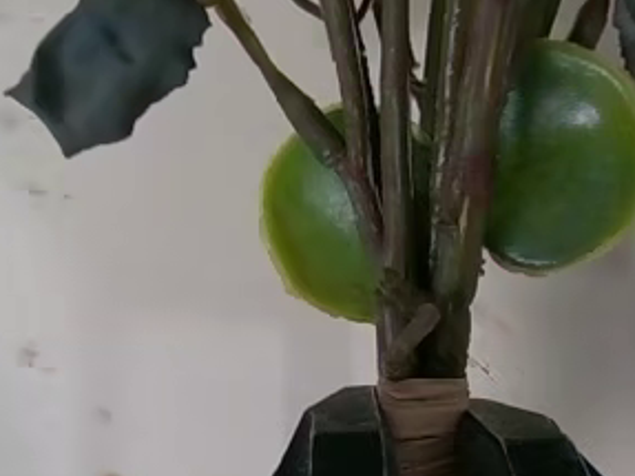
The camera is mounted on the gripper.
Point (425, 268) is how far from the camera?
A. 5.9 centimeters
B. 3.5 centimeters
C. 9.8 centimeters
C. 9.8 centimeters
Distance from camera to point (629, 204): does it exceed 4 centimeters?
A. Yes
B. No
A. Yes
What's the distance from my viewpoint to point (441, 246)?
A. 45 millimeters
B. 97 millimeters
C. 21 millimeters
B. 97 millimeters
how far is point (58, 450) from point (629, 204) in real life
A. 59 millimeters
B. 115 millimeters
B. 115 millimeters
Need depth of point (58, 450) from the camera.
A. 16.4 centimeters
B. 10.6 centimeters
A. 16.4 centimeters
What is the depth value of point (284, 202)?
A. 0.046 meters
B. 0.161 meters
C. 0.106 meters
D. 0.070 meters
C. 0.106 meters
